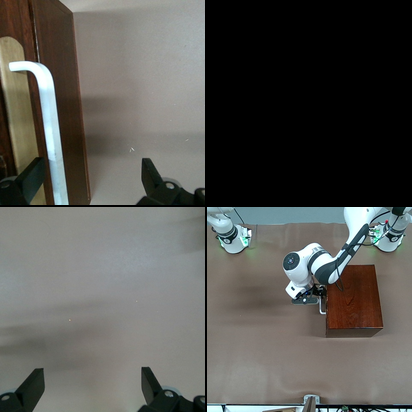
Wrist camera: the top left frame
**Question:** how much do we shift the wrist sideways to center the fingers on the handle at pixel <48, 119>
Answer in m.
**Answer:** 0.035 m left.

